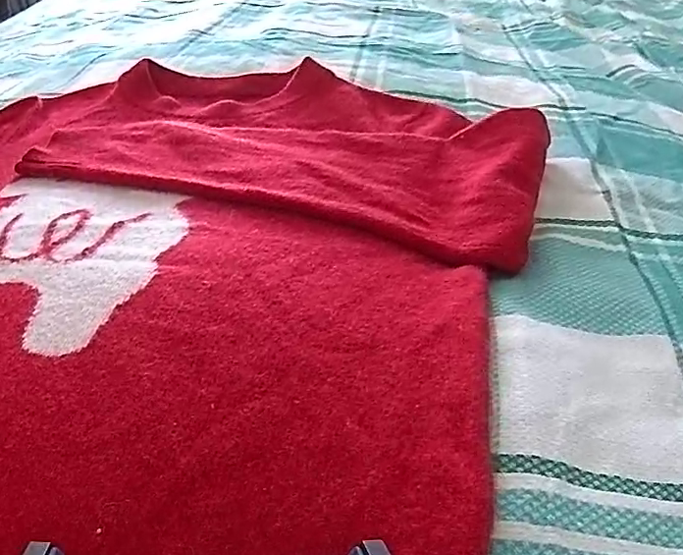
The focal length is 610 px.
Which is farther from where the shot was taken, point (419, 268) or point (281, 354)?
point (419, 268)

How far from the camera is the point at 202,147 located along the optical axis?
34.0cm

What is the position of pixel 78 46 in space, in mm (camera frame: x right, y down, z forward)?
(-297, -294, 649)

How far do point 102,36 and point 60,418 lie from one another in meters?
0.67

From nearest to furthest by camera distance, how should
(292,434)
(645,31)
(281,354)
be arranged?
(292,434) < (281,354) < (645,31)

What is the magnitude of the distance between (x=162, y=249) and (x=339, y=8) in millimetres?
604

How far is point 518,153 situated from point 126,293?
214mm

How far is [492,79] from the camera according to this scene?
0.50 meters

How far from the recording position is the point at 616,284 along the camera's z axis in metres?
0.25

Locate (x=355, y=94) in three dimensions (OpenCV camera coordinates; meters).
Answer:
(0.015, -0.131, 0.423)

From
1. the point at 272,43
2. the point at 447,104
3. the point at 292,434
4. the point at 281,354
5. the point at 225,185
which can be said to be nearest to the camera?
the point at 292,434

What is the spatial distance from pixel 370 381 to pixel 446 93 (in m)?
0.34

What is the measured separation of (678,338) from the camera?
8.70 inches

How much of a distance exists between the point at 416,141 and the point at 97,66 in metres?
0.37

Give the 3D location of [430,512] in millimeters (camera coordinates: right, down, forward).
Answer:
(24, 57, 143)

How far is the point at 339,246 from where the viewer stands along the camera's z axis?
0.26 meters

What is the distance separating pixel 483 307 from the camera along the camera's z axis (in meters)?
0.22

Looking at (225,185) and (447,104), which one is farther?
(447,104)

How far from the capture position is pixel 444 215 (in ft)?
0.96

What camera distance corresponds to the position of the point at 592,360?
0.21 meters

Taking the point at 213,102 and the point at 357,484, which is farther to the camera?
the point at 213,102

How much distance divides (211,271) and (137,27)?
1.991 feet

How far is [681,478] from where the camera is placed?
0.16 meters
